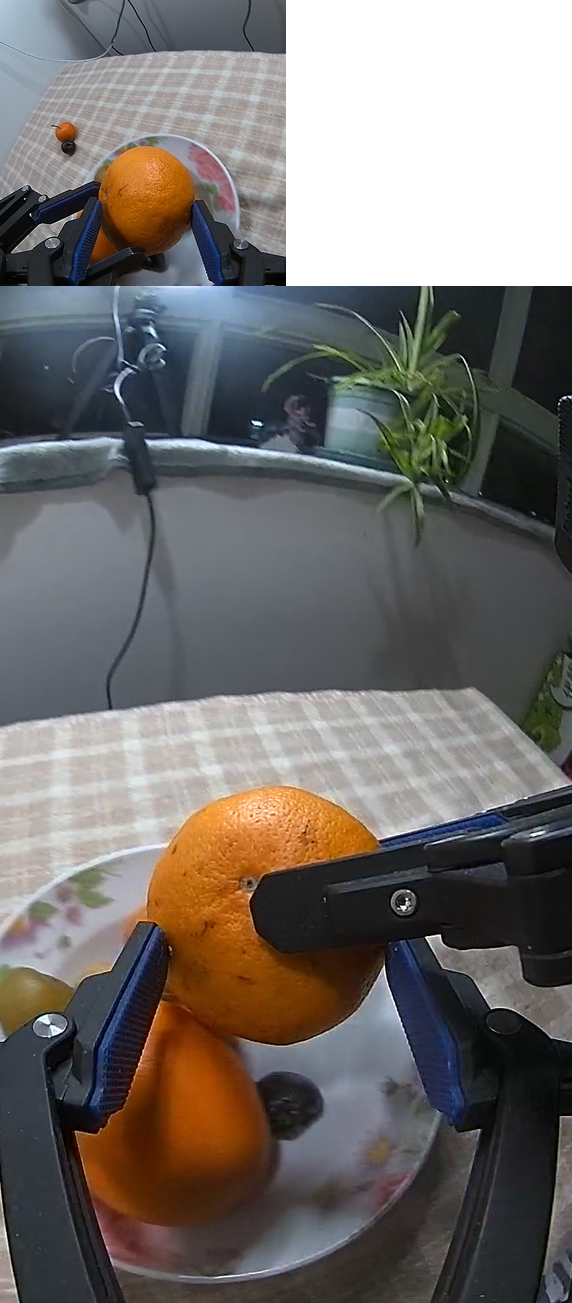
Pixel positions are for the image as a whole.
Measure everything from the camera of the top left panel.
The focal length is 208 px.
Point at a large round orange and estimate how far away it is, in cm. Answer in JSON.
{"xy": [148, 199], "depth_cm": 10.4}
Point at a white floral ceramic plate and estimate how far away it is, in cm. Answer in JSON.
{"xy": [213, 170], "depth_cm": 17.6}
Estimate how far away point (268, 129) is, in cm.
19.3
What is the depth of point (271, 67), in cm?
21.9
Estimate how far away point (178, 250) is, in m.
0.178
